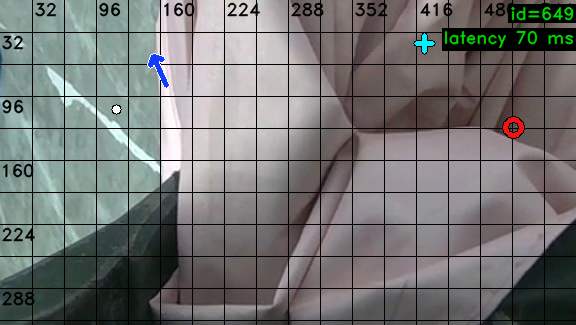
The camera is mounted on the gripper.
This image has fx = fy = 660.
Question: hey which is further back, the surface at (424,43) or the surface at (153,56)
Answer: the surface at (153,56)

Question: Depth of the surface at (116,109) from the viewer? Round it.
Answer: 0.24 m

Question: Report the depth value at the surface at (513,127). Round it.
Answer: 0.13 m

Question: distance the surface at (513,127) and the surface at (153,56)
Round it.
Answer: 0.13 m

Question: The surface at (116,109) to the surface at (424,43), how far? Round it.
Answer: 0.15 m

